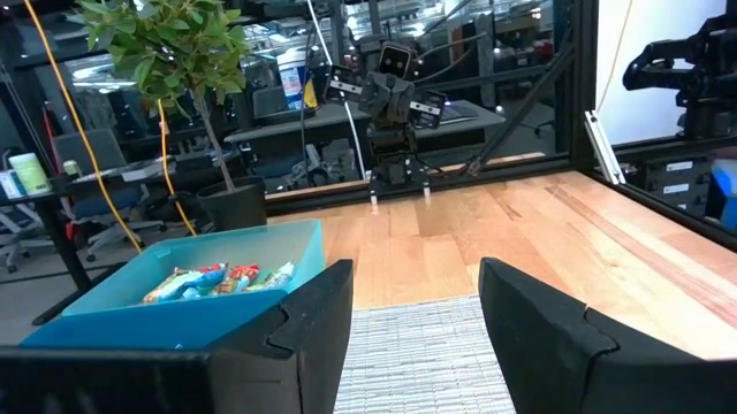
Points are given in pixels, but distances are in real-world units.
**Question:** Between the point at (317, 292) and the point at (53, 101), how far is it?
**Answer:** Somewhere around 4.729m.

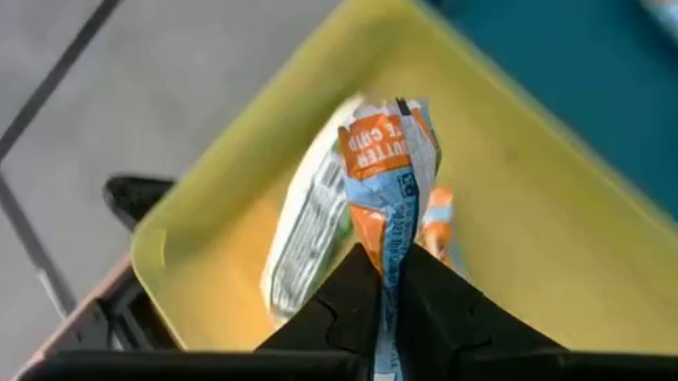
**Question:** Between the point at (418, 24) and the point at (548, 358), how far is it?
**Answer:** Somewhere around 0.182m.

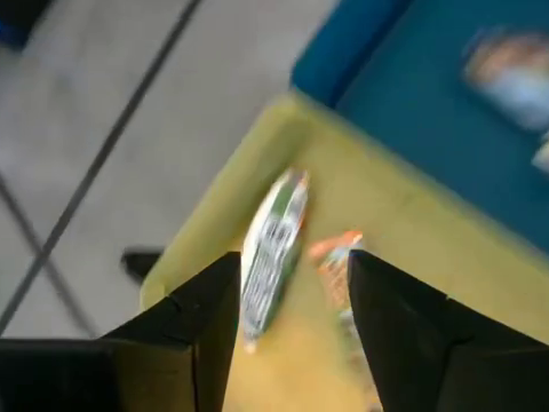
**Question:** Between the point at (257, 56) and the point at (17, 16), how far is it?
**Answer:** Somewhere around 1.755m.

